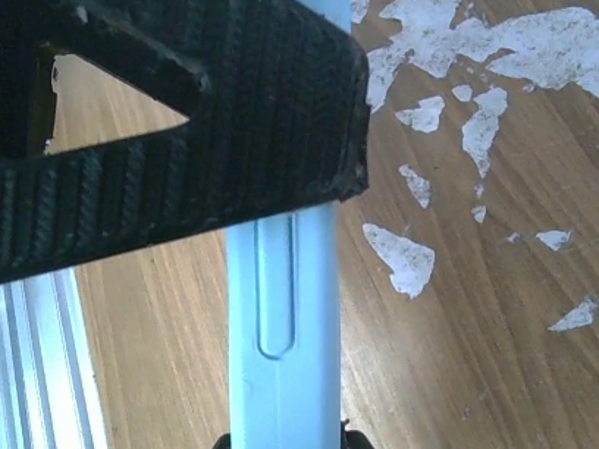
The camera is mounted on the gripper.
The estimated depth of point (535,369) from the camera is 6.6 inches.
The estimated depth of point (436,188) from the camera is 7.9 inches.
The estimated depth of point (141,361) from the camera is 10.5 inches.
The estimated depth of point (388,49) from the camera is 9.0 inches.
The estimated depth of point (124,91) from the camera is 12.8 inches.
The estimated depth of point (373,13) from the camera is 9.3 inches.
